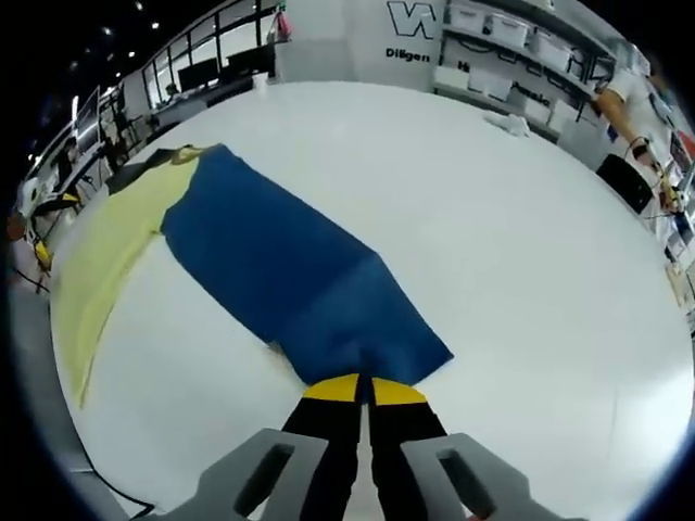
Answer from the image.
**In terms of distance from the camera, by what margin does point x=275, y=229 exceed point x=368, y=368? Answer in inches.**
2.5

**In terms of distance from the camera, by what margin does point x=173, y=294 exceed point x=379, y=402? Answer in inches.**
2.6

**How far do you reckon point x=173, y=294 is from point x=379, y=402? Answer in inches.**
7.1

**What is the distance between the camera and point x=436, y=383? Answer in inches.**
4.8

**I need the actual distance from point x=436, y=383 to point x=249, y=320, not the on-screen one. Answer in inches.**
4.9

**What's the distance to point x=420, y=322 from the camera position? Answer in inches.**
5.5

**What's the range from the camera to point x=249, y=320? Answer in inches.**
5.4

